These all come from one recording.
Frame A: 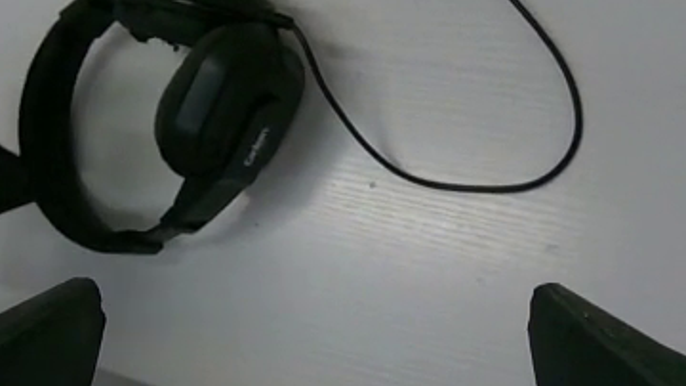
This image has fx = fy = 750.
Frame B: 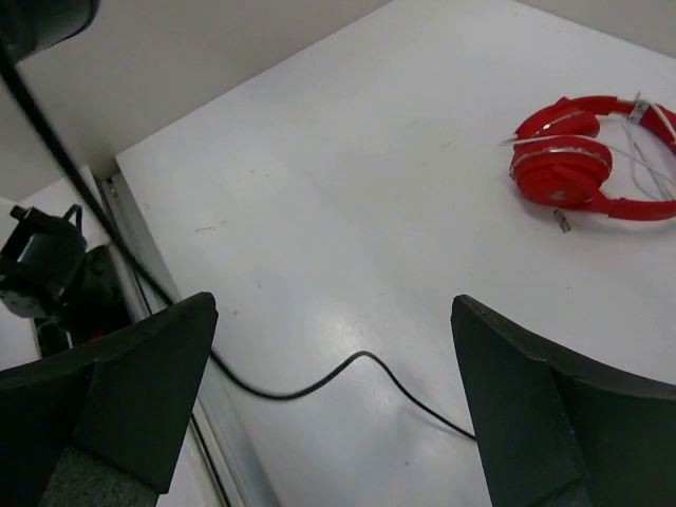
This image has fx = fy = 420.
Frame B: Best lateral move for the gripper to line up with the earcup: right.
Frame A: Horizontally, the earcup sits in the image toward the left.
